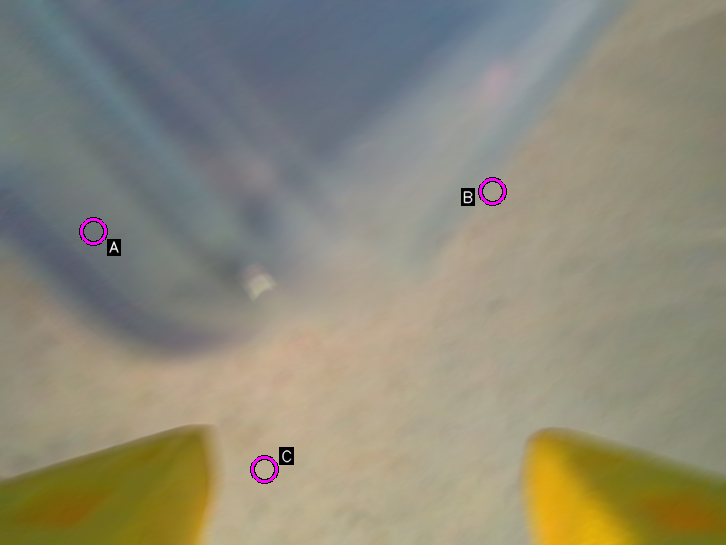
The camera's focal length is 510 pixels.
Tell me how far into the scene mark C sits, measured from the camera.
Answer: 18.1 cm.
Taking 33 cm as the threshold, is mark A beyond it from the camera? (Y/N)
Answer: N.
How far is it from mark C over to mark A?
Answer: 9.9 cm.
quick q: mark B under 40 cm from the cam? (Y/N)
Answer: Y.
